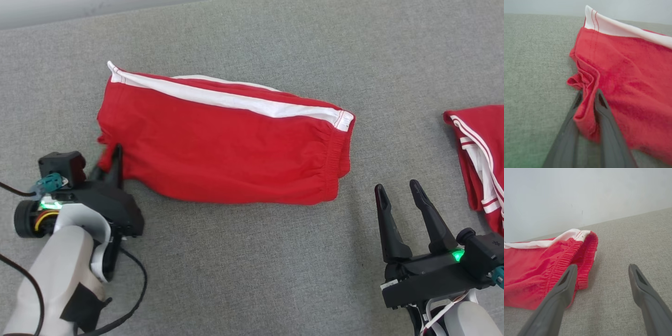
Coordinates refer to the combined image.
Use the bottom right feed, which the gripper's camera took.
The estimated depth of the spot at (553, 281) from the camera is 14.9 cm.
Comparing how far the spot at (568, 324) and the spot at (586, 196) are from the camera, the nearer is the spot at (568, 324).
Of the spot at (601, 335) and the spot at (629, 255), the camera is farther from the spot at (629, 255).
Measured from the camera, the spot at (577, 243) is 16.8 cm away.
